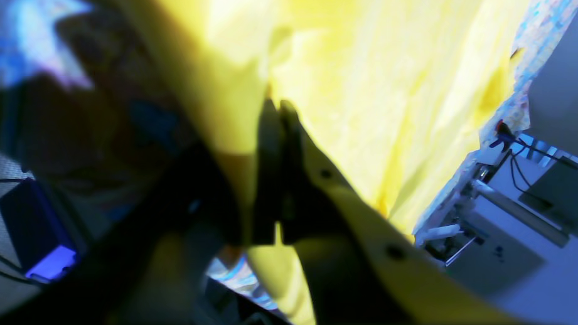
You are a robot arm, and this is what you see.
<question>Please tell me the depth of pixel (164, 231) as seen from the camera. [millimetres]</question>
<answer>70 mm</answer>
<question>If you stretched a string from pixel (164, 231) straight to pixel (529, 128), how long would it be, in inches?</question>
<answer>56 in</answer>
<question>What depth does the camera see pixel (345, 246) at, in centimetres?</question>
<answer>7 cm</answer>
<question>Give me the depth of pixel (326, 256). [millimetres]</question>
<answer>82 mm</answer>
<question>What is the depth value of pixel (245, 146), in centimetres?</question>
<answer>10 cm</answer>
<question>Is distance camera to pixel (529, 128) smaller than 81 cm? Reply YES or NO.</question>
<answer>NO</answer>
